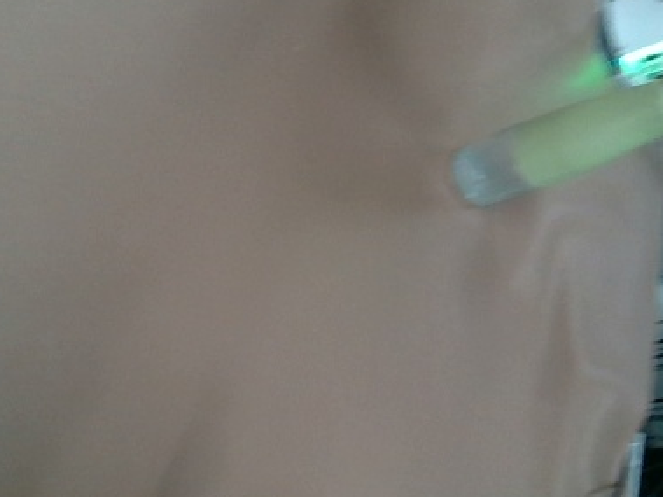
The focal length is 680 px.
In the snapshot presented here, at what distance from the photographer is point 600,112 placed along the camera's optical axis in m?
0.630

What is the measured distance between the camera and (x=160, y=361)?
19.23 inches

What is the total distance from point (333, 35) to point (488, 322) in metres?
0.349

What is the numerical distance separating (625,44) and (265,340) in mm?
848

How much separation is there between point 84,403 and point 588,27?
3.239 feet

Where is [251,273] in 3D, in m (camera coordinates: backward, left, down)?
(-0.558, 0.066, 0.021)

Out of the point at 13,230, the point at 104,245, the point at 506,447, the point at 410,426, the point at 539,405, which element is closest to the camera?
the point at 13,230

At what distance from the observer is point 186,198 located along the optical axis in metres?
0.534

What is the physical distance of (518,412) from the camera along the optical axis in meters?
0.750

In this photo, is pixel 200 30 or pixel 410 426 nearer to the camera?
pixel 200 30

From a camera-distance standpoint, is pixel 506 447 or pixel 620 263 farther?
pixel 620 263

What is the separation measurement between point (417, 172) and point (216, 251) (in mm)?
273

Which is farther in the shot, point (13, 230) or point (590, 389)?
point (590, 389)

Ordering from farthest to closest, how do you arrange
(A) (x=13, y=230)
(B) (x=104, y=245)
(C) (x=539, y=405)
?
(C) (x=539, y=405) > (B) (x=104, y=245) > (A) (x=13, y=230)

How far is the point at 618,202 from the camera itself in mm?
1026

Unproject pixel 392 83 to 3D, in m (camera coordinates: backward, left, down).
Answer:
(-0.733, -0.066, -0.177)

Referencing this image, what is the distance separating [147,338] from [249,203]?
0.485 ft

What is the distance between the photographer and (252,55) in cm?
61.3

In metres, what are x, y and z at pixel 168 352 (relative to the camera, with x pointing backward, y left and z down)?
(-0.494, 0.119, 0.076)

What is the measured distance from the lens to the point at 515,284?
2.626ft

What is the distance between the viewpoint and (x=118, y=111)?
0.512 meters

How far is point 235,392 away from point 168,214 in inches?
5.78

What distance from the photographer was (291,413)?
1.814ft
